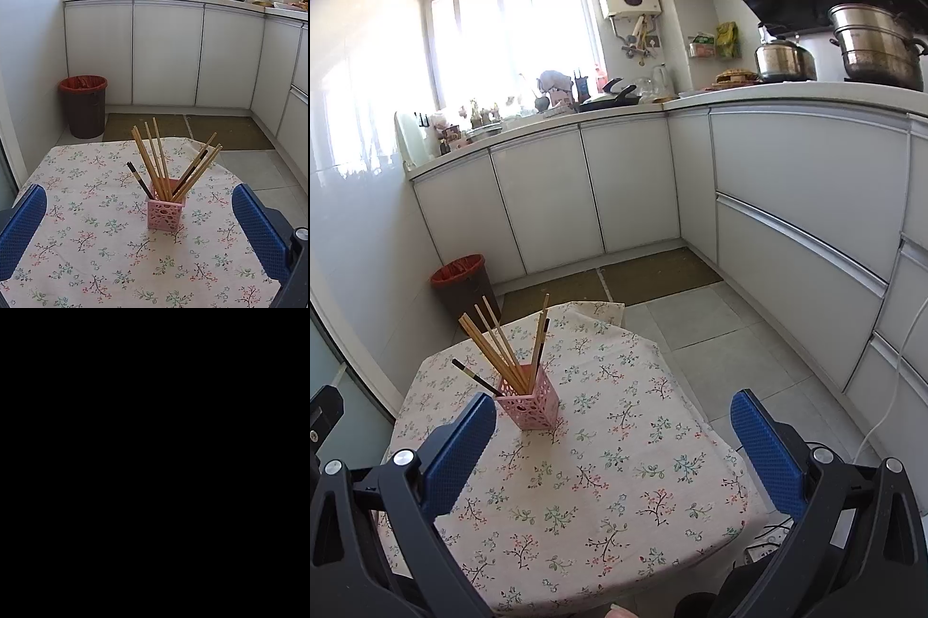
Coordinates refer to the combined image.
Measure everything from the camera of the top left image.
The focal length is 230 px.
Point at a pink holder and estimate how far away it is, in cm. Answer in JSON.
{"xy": [165, 214], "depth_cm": 44.4}
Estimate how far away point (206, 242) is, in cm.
43.9
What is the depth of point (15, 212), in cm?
8.2
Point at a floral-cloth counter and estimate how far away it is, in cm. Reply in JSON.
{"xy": [103, 286], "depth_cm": 34.7}
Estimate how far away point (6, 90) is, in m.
0.69
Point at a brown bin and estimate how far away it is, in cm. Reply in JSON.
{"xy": [84, 106], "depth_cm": 116.2}
